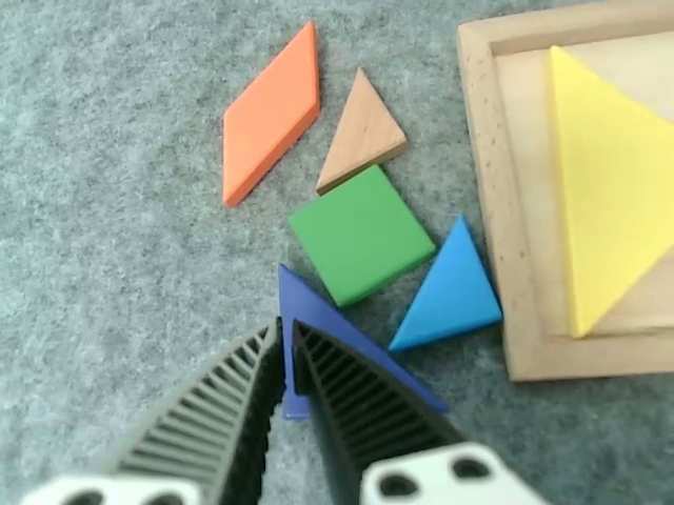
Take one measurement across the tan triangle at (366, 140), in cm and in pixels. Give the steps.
True size ≈ 2.3 cm
Opposite edges: (336, 130), (401, 153)
Size in the image = √((401 − 336)² + (153 − 130)²) = 69 px
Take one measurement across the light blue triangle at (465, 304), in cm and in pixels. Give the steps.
True size ≈ 2.3 cm
Opposite edges: (423, 282), (498, 321)
Size in the image = √((498 − 423)² + (321 − 282)²) = 85 px
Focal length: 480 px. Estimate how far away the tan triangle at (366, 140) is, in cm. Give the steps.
Depth = focal length × true size ÷ size in the image = 480 × 2.3 ÷ 69 = 16.0 cm
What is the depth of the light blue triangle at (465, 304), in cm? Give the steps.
Depth = focal length × true size ÷ size in the image = 480 × 2.3 ÷ 85 = 13.0 cm
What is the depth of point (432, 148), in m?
0.167
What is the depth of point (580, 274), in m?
0.135
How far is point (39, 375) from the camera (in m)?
0.162
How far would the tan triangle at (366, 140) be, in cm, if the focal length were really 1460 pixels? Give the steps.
Depth = focal length × true size ÷ size in the image = 1460 × 2.3 ÷ 69 = 48.7 cm
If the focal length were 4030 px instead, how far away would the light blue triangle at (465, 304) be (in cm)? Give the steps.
Depth = focal length × true size ÷ size in the image = 4030 × 2.3 ÷ 85 = 109.0 cm
